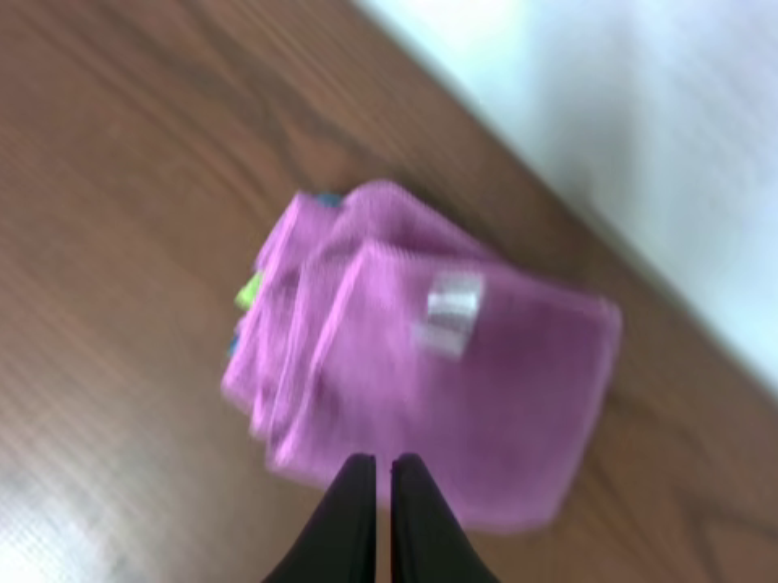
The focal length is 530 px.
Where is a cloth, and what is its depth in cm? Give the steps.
Location: (341, 387)
Edges: (255, 306), (599, 403)
Apparent span = √((599 − 255)² + (403 − 306)²) = 357 px
Actual span ≈ 15.9 cm
Distance = focal length × actual span ÷ apparent span = 530 × 15.9 ÷ 357 = 23.6 cm
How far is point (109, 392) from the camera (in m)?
0.297
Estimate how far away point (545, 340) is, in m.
0.212
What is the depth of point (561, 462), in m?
0.231
